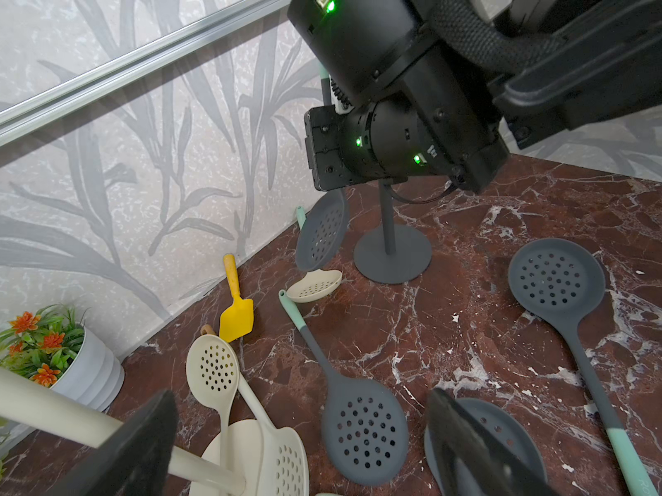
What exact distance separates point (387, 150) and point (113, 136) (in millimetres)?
447

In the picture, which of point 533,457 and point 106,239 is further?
point 106,239

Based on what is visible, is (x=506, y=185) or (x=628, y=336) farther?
(x=506, y=185)

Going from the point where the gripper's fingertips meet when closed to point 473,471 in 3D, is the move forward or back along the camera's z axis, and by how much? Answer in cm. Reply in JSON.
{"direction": "back", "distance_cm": 2.0}

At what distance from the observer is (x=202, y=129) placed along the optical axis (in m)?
0.49

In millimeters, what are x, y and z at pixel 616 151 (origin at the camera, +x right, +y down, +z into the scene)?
(530, -170, 578)

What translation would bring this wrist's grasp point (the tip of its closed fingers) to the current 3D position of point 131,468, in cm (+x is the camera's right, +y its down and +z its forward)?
(-4.2, 0.4, -2.7)

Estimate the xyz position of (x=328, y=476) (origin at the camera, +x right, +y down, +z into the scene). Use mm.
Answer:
(-4, 256, 335)

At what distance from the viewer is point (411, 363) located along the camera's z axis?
0.40 metres

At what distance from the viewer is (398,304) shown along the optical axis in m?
0.47

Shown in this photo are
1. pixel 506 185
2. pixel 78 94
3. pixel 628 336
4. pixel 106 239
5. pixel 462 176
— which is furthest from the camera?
pixel 506 185

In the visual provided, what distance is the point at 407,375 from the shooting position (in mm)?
392

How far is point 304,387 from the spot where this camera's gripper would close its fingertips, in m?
0.34

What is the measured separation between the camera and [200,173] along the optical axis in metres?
0.52

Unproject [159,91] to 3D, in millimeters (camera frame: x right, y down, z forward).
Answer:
(-278, -238, 423)

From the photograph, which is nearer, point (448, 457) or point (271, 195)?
point (448, 457)

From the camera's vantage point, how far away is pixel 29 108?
0.31 meters

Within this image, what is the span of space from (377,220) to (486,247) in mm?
204

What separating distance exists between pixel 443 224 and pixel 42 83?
2.169 ft

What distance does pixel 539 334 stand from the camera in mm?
395

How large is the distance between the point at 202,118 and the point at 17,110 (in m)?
0.24

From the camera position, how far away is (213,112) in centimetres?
49.2

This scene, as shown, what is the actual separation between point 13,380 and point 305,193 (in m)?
0.61

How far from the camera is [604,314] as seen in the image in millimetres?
396

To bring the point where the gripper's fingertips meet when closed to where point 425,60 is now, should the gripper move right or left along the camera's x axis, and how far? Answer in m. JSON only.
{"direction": "right", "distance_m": 0.055}

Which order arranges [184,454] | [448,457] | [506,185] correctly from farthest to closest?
[506,185] → [184,454] → [448,457]

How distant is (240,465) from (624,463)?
405 mm
